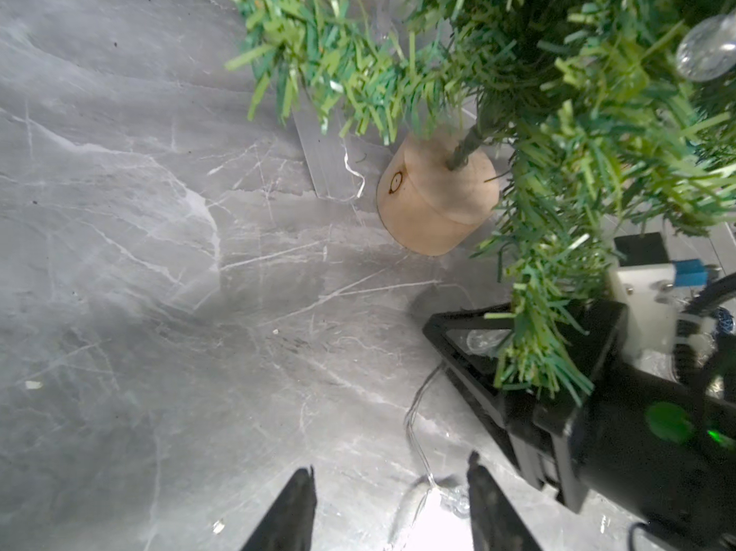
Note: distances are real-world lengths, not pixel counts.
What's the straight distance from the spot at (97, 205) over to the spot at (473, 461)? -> 26.8 centimeters.
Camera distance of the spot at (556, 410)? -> 14.2 centimeters.
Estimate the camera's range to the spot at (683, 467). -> 11.9 centimeters.
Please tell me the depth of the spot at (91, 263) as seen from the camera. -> 19.8 centimeters.
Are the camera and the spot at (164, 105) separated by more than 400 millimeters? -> Nope.
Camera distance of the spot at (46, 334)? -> 18.1 centimeters.
